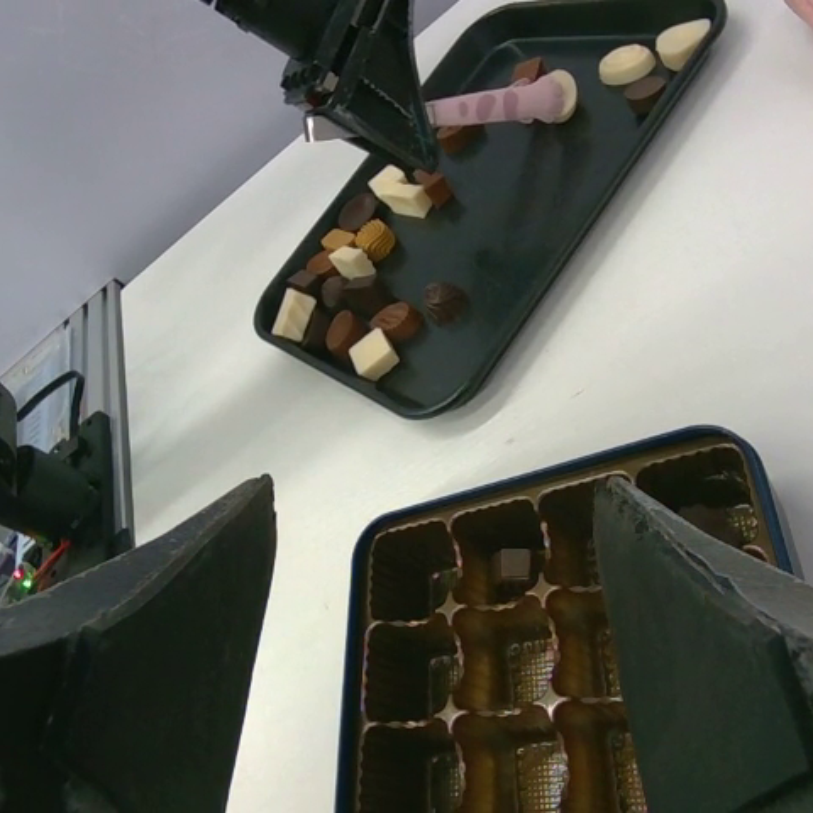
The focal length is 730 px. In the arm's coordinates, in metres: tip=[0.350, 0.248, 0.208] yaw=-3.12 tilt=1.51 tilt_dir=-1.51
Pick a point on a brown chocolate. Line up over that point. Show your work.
Brown chocolate: at (397, 320)
Going straight down, the gripper lands at: (681, 702)
Offset right in the image ≈ -0.136 m
Offset up in the image ≈ 0.253 m
Image right, in the arm's axes = (cos(yaw), sin(yaw)) = (cos(-3.12), sin(-3.12)) = (-1.000, -0.022)
Image up, in the arm's axes = (-sin(yaw), cos(yaw)) = (0.022, -1.000)
Move = offset right × image right + offset up × image up = -0.136 × (-1.000, -0.022) + 0.253 × (0.022, -1.000) = (0.142, -0.250) m
Target = tip + move = (0.350, 0.248) + (0.142, -0.250) = (0.492, -0.002) m
Length of the move = √(0.142² + (-0.250)²) = 0.288 m
Lined up already (within 0.02 m)? 0.288 ≥ 0.02, so no
